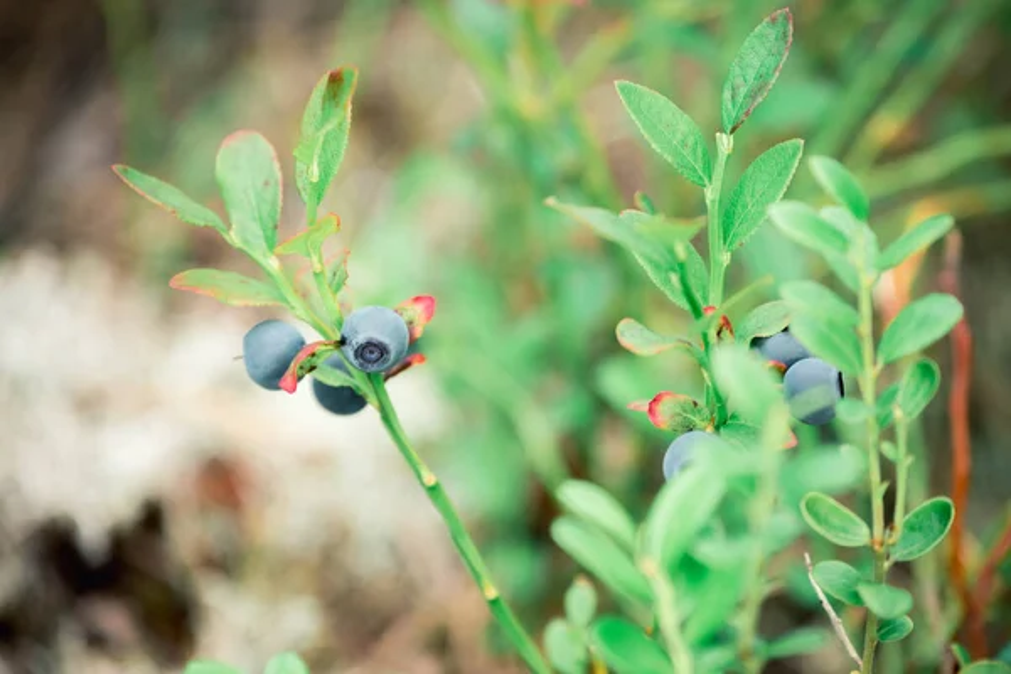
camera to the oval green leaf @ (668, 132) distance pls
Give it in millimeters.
165
